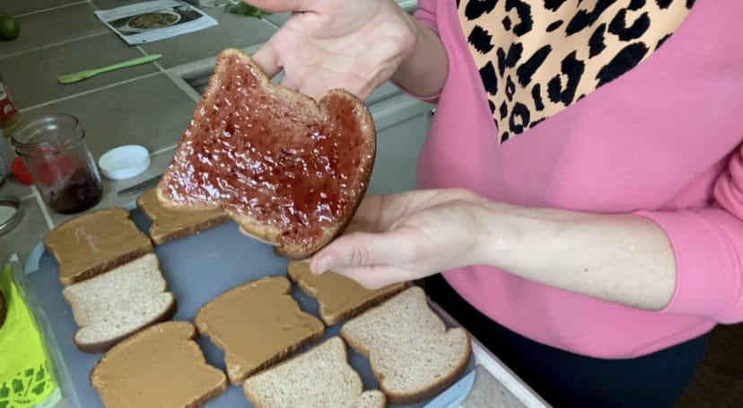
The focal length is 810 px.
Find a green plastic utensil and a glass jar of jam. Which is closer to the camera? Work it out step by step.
Green plastic utensil: pixel (106, 69), depth ≈ 110.1 cm
Glass jar of jam: pixel (59, 162), depth ≈ 83.7 cm
Compare the depths: 83.7 < 110.1
Closer to the camera: glass jar of jam
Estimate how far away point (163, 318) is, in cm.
75.8
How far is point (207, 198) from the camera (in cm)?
69.0
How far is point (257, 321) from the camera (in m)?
0.752
